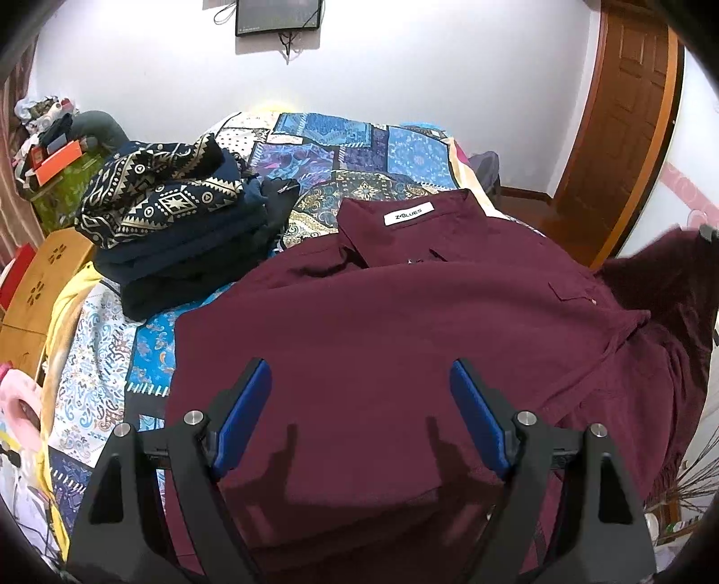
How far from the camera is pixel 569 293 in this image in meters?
0.212

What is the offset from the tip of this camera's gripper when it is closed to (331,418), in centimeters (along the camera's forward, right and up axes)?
(3.3, -1.8, -4.7)

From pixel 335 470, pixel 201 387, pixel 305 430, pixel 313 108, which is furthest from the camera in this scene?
pixel 313 108

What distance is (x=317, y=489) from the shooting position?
126mm

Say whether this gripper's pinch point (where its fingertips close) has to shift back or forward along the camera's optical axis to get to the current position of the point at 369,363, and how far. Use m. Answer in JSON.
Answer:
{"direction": "forward", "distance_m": 0.068}

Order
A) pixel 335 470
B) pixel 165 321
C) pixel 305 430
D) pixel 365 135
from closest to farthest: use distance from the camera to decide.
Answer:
pixel 335 470
pixel 305 430
pixel 165 321
pixel 365 135

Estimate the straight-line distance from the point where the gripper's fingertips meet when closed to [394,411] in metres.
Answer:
0.062

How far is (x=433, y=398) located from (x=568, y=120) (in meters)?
2.326

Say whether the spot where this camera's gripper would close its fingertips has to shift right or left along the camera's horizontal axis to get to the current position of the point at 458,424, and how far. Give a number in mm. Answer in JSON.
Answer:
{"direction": "right", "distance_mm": 62}

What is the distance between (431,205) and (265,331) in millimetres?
242

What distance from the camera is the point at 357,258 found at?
0.899 feet

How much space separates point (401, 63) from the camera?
104.1cm

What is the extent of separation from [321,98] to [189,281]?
1.259 meters

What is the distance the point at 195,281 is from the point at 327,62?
128.3cm

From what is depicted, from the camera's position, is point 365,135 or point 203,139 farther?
point 365,135

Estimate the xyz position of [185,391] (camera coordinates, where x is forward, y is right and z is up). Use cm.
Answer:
(20.3, -15.8, -9.2)

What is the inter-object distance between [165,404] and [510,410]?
319 mm

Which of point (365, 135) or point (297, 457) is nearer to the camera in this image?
point (297, 457)

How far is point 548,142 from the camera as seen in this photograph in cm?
146.5

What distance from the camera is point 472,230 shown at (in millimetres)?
305

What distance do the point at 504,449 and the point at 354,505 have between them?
10.2cm

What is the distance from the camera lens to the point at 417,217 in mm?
323

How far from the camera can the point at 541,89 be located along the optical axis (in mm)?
1150

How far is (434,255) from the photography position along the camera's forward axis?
294 mm

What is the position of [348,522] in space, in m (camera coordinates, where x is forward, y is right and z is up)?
(0.111, -0.006, -0.126)

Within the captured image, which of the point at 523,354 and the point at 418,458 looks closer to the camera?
the point at 418,458

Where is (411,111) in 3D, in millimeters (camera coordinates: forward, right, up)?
(1262, 282, 974)
